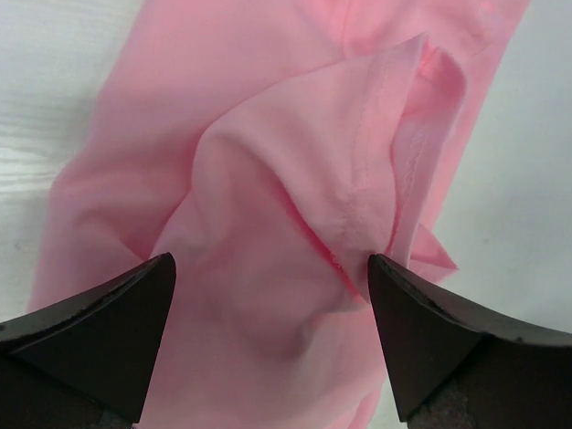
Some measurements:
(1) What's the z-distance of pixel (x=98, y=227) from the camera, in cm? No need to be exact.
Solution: 15 cm
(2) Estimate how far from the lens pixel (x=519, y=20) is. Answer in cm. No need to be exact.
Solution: 28 cm
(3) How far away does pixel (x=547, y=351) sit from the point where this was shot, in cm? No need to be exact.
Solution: 5 cm
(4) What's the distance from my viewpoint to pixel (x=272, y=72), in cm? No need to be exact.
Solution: 18 cm
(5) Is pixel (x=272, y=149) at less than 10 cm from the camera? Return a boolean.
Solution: false
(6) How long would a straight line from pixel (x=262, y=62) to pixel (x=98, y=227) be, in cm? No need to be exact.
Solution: 11 cm
